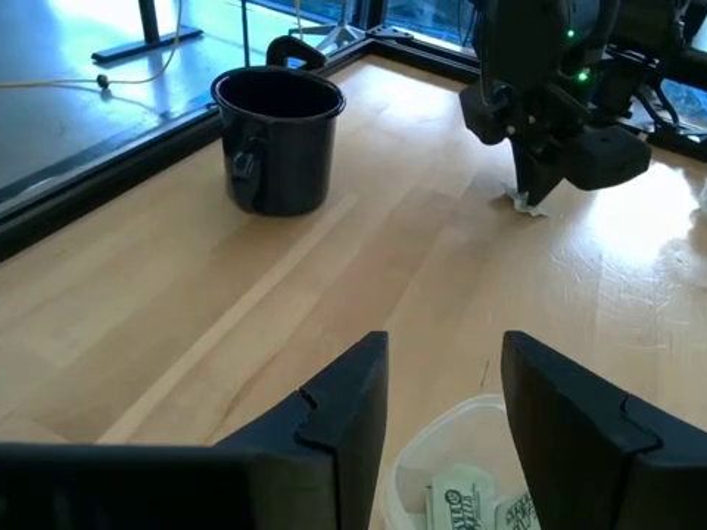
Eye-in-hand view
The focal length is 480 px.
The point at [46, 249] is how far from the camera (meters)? 0.336 meters.
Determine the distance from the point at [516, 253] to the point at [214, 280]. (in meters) 0.251 meters.
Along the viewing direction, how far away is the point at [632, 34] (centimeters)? 56.3 centimeters.
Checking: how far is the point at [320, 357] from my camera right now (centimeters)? 29.9 centimeters.
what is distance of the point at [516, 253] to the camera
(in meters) 0.411 meters.
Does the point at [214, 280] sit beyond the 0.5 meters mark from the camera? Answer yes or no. No.
